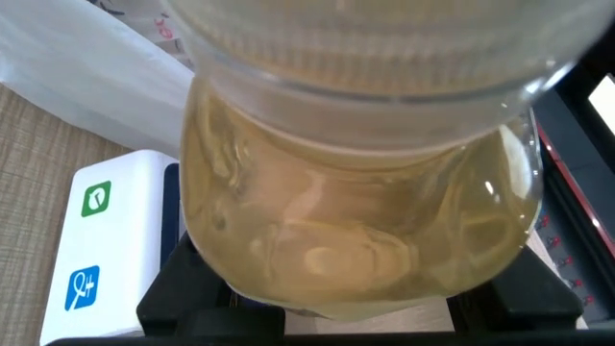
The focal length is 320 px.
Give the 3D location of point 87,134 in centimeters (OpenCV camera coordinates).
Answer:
(-14.5, -2.5, 20.7)

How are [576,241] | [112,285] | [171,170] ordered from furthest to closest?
1. [576,241]
2. [171,170]
3. [112,285]

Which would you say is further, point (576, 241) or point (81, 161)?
point (576, 241)

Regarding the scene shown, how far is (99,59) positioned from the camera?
140 mm

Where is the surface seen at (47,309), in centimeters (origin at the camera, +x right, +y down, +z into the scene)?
(-11.9, 6.4, 14.4)

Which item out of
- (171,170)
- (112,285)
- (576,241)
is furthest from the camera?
(576,241)

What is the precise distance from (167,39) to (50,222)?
192mm

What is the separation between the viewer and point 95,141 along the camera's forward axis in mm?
211

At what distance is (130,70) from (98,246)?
87 millimetres

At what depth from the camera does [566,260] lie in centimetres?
142.0

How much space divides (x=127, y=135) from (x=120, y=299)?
0.388ft

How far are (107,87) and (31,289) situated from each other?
107mm

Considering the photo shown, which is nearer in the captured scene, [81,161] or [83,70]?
[83,70]

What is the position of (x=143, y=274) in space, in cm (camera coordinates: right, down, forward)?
(-7.7, 4.9, 14.8)

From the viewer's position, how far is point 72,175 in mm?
189

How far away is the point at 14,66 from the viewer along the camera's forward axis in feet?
0.493

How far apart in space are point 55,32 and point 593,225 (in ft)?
6.469

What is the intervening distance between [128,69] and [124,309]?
110 mm

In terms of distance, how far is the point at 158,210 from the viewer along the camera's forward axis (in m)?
0.168

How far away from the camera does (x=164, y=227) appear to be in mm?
167

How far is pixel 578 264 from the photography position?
1.402 meters

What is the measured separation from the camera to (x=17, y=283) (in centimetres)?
15.1

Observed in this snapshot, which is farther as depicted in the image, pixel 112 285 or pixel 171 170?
pixel 171 170
